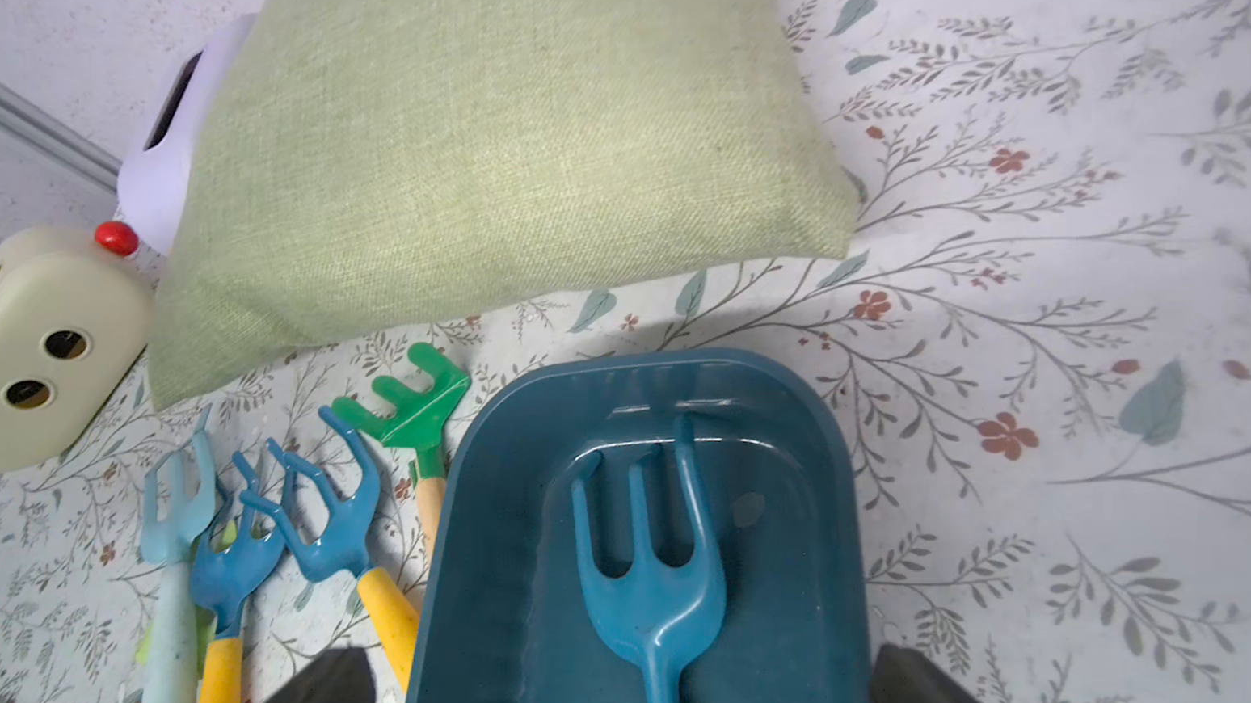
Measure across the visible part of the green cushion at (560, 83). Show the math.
Physical span ≈ 31.4 cm
Edge pixels: (195, 165), (782, 34)
Span in pixels = √((782 − 195)² + (165 − 34)²) = 601 px
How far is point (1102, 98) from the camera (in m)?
0.251
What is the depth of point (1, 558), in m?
0.489
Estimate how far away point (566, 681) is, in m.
0.249
